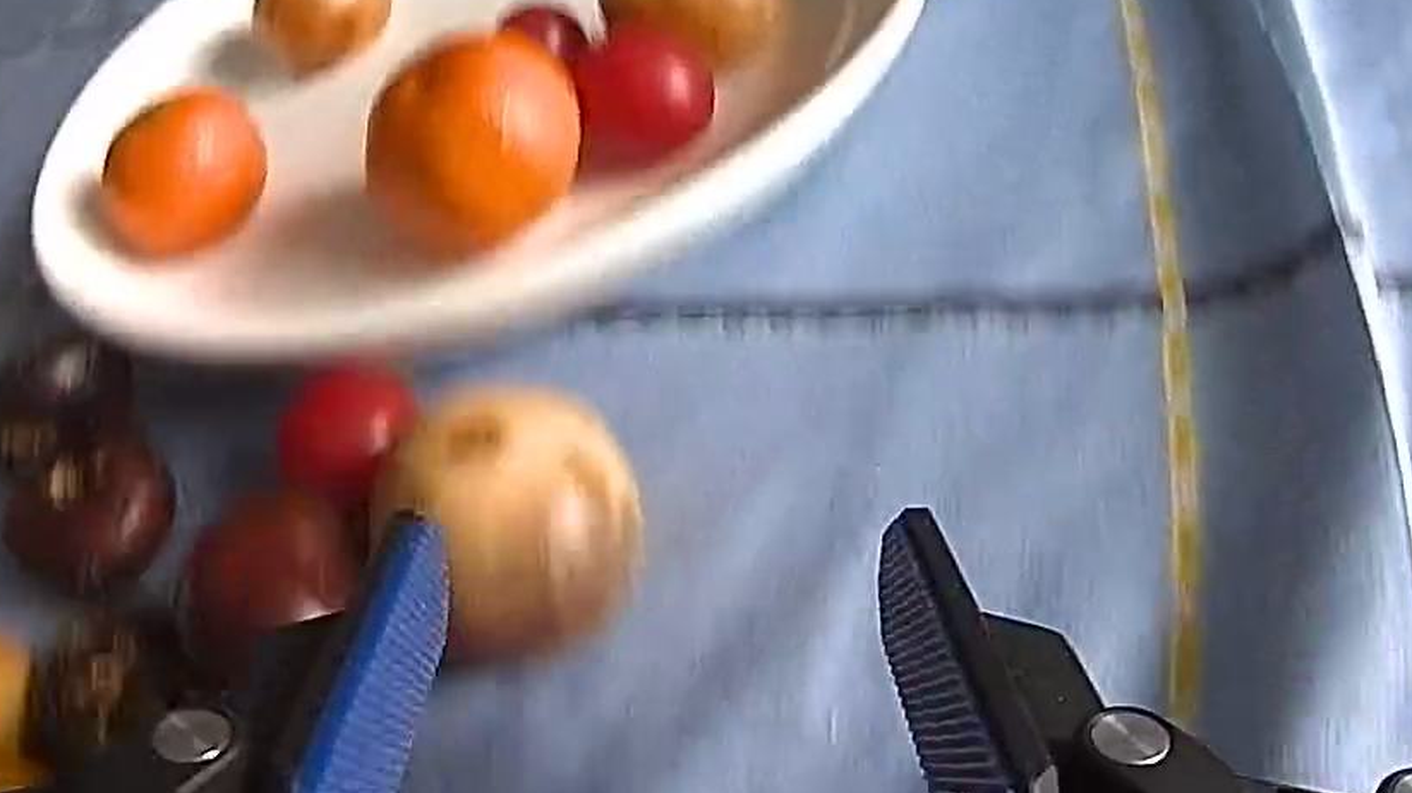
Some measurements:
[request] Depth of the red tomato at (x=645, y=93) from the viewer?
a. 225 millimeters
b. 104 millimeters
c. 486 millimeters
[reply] a
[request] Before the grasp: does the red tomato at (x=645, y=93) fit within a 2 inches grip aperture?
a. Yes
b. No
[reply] a
